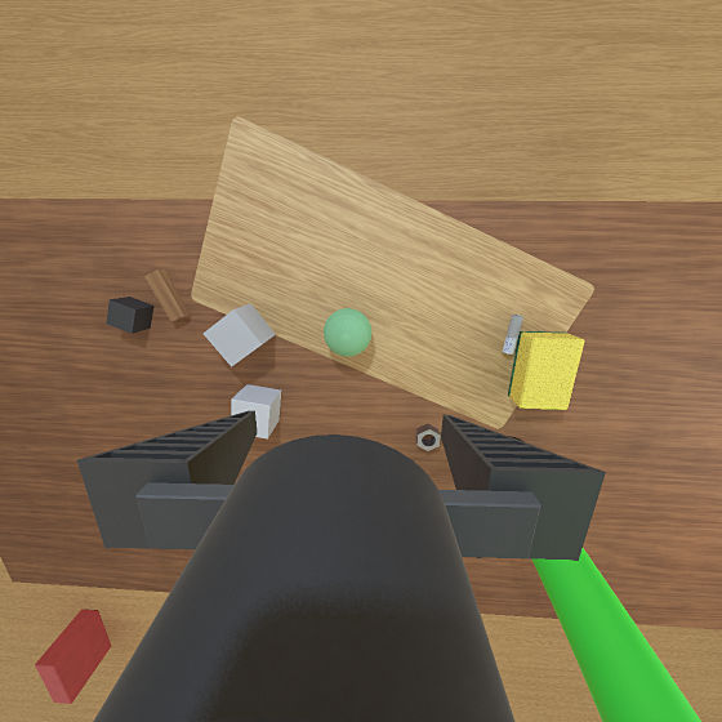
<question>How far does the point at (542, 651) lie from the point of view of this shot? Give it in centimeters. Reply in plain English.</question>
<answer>The estimated depth of the point at (542, 651) from the camera is 181.9cm.</answer>
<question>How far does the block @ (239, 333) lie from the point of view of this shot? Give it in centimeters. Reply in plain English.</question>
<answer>The estimated depth of the block @ (239, 333) from the camera is 37.2cm.</answer>
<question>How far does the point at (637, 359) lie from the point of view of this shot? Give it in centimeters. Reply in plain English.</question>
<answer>The estimated depth of the point at (637, 359) from the camera is 40.8cm.</answer>
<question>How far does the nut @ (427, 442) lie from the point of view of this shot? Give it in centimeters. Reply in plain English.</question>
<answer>The estimated depth of the nut @ (427, 442) from the camera is 45.6cm.</answer>
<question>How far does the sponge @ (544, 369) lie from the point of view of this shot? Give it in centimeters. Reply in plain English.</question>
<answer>The estimated depth of the sponge @ (544, 369) from the camera is 37.8cm.</answer>
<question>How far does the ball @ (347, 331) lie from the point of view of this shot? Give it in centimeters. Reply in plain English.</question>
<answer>The estimated depth of the ball @ (347, 331) from the camera is 35.6cm.</answer>
